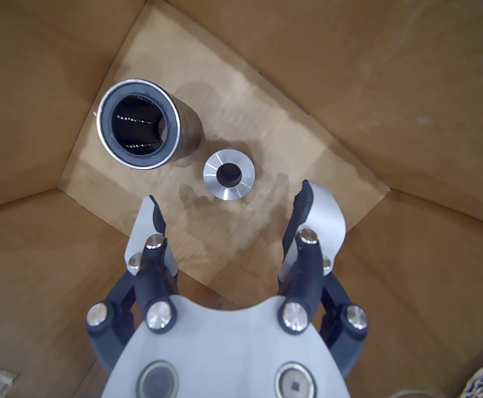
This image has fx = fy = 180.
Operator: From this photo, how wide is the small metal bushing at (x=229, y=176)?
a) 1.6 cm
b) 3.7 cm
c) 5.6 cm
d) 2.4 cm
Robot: b
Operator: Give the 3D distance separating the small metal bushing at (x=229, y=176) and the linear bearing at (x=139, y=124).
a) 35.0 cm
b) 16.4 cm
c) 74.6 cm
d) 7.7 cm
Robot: d
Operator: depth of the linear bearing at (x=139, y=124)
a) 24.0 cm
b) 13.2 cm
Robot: b
